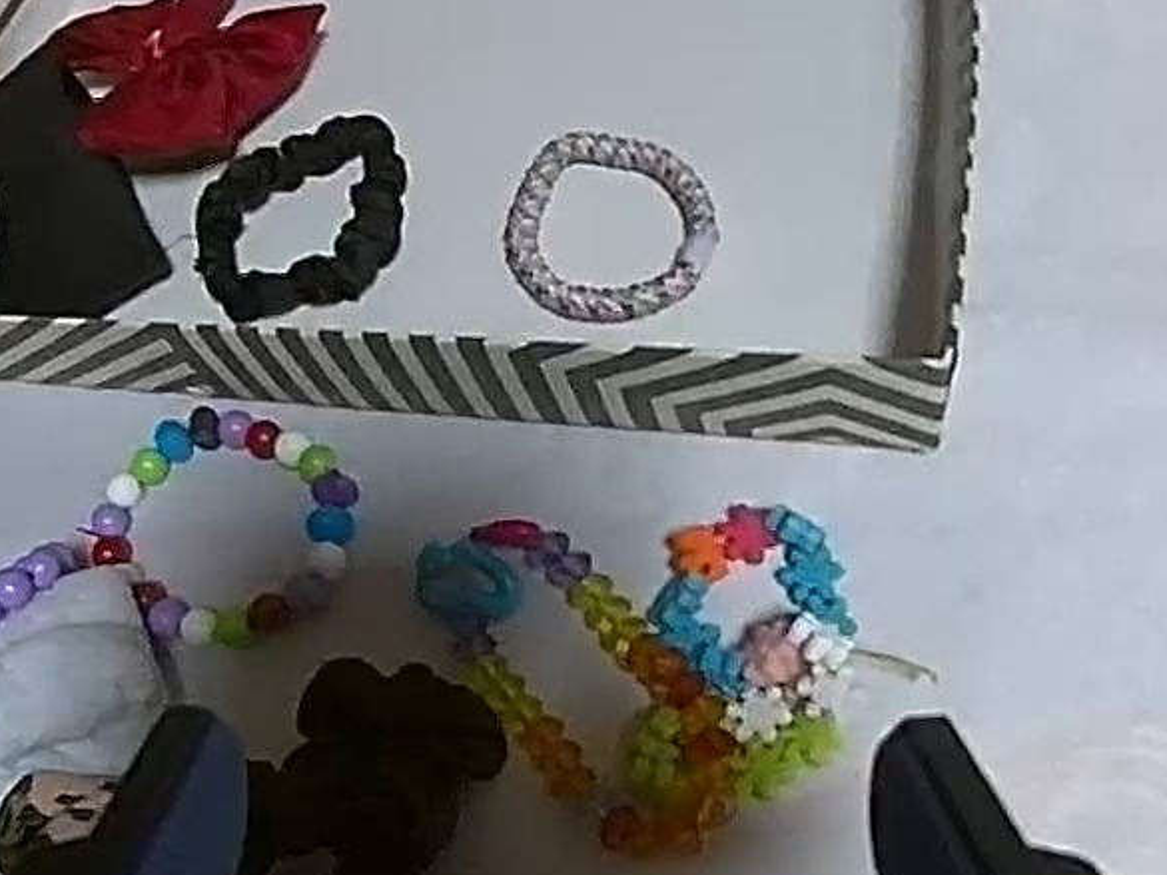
1. If a printed copy of the photo were rotated by 180 degrees twice, where would the black scrunchie near x=340, y=274 be, right or left?
left
2. If image x increased to the left instead, would the x of the red bow minus the x of the brown scrunchie near x=374, y=786 be negative or positive?
positive
3. Shifting the brown scrunchie near x=374, y=786 which way, right or left in the camera view, would widen the horizontal gap between it and the red bow?
right
